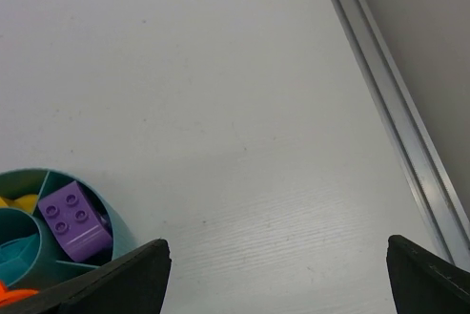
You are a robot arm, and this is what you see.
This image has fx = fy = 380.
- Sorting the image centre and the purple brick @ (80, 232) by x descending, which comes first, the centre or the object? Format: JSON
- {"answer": "the centre"}
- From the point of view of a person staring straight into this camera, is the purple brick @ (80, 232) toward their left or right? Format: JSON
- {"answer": "right"}
